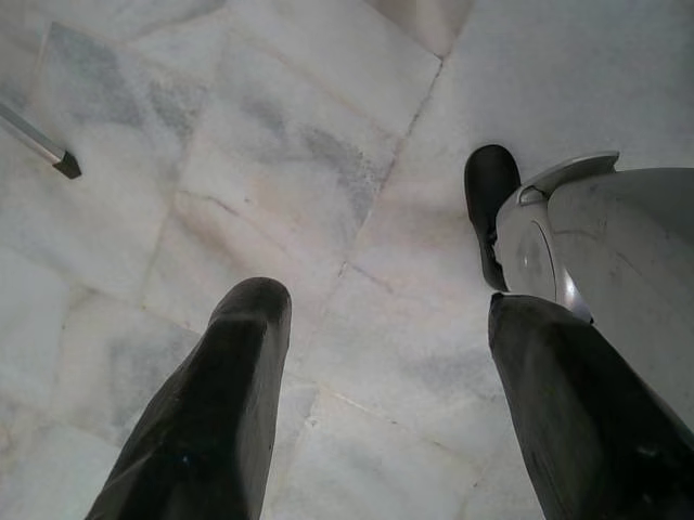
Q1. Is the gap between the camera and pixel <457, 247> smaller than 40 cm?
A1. no

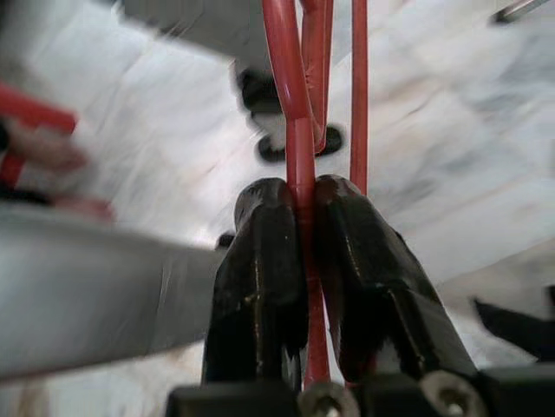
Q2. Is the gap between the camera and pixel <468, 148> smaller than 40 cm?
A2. no

